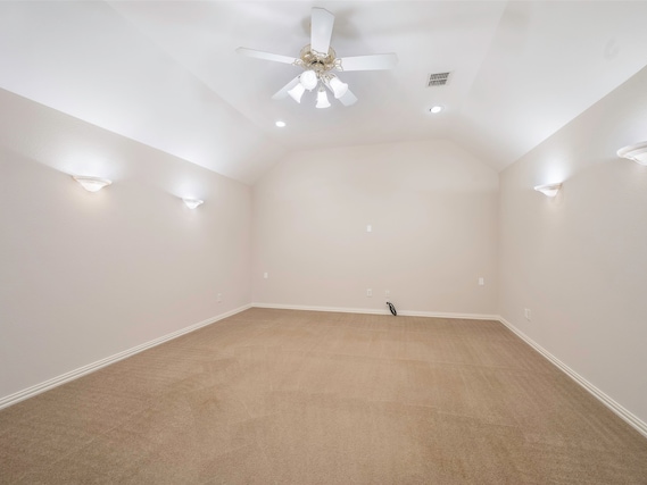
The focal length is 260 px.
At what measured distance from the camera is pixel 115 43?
2.19m

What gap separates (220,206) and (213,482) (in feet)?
13.0

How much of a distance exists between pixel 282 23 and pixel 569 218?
3.28 metres

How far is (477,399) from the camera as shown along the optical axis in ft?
7.27

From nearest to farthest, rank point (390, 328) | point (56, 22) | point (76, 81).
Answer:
point (56, 22)
point (76, 81)
point (390, 328)

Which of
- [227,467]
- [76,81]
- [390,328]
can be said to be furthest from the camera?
[390,328]

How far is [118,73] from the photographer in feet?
7.86

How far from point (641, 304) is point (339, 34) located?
3114mm

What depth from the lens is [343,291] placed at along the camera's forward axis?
5.15 metres

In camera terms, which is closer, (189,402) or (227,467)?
(227,467)

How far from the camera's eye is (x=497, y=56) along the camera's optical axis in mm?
2392

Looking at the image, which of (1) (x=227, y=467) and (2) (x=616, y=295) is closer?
(1) (x=227, y=467)

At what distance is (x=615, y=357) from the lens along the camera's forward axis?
6.67 ft

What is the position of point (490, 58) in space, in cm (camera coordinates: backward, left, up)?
(-246, -160, 176)

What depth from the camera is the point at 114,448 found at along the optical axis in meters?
1.72

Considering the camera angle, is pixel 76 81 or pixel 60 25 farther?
pixel 76 81

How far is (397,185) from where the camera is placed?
494 cm

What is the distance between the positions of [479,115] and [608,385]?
10.4 ft

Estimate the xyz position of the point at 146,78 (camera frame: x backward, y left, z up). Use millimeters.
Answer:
(-2558, 1715, 1589)

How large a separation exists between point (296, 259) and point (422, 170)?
2994 millimetres

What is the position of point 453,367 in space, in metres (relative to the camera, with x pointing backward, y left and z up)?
(-2.80, -1.41, -1.35)

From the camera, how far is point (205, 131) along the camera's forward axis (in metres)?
3.61

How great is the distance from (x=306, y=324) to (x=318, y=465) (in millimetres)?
2818
